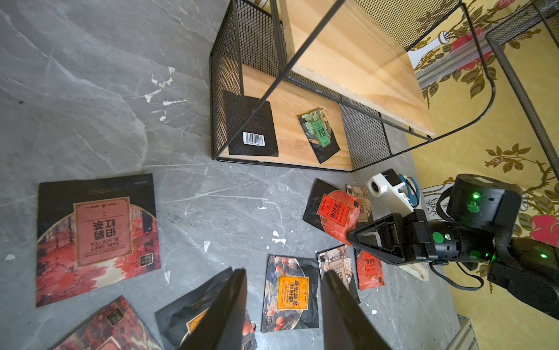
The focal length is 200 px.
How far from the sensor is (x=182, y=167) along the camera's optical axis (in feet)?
0.754

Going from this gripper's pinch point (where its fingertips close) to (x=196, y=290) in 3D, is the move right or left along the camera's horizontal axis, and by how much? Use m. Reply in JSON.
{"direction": "left", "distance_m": 0.089}

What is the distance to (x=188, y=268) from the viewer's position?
205 mm

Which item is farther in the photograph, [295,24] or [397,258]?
[397,258]

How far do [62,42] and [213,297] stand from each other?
0.948 feet

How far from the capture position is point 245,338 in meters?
0.215

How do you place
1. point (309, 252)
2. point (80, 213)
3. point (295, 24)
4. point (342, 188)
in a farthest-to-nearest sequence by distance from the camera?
point (342, 188) > point (309, 252) > point (80, 213) > point (295, 24)

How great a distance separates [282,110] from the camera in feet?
1.119

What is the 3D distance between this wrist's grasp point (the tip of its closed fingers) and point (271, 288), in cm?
18.2

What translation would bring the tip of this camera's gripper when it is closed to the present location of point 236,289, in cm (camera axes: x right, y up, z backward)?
(-1.8, 0.6, 1.7)

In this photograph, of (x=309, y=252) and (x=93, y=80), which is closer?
(x=93, y=80)

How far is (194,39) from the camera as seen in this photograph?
0.290m

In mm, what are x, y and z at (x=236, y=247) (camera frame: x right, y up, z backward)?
(-55, -89, -241)

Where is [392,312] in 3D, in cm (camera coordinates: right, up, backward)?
(21.9, -26.2, -38.2)

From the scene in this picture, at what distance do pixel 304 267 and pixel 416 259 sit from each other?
0.146 metres

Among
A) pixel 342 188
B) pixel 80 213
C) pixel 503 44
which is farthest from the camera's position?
pixel 503 44

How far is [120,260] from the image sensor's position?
0.579 ft

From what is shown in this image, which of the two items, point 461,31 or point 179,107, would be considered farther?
point 461,31

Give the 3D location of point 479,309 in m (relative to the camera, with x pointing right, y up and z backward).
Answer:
(0.585, -0.386, -0.574)

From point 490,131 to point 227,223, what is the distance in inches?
31.24

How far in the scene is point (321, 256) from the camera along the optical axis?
1.025ft

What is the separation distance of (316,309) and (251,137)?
0.814ft

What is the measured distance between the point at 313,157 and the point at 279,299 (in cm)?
21.2

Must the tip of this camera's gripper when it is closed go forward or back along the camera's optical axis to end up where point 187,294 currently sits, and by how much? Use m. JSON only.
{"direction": "forward", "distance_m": 0.103}

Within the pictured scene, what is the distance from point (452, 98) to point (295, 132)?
663mm

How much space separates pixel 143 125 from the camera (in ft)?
0.714

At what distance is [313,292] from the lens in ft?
0.930
